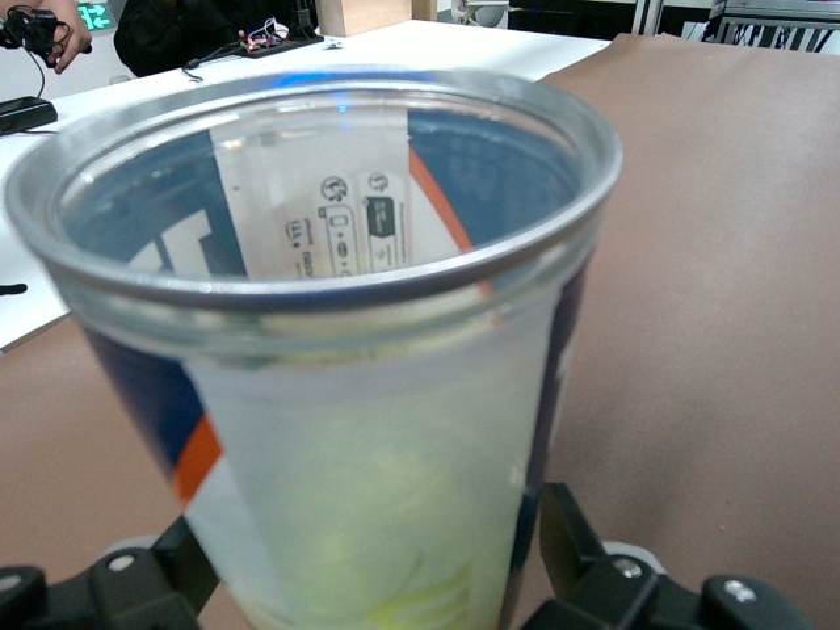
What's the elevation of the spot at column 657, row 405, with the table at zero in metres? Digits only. 0.000
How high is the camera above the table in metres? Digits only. 0.231
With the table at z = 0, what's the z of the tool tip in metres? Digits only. 0.079
